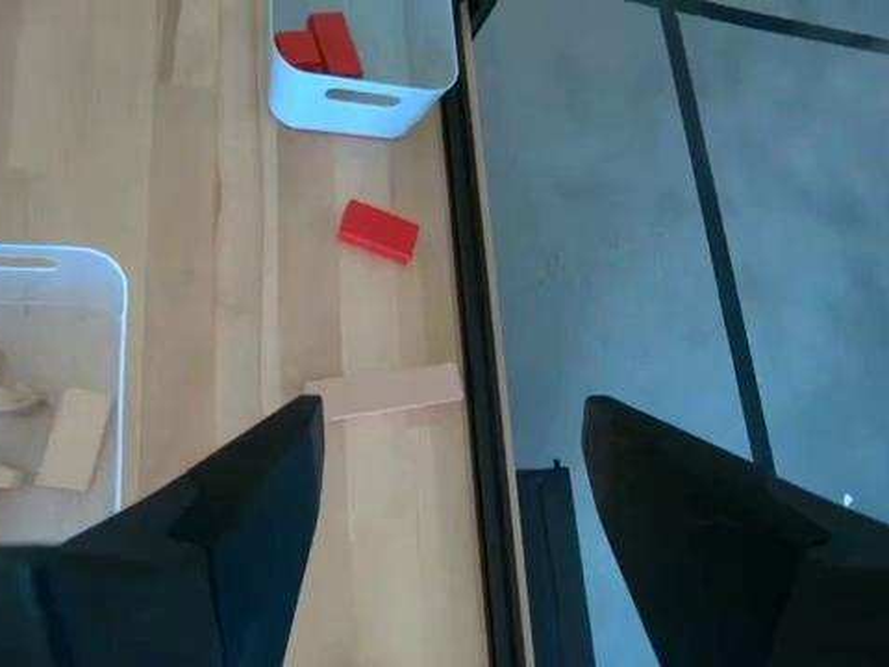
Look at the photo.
Prompt: How far does the hand need to go straight ahead to be even with the plain wood bar @ (386, 391)? Tell me briefly.
Response: Around 12.5 in to go.

Prompt: Left or right: which way must the jaws travel to line up with the plain wood bar @ (386, 391)? Tell me briefly.
Response: Left!

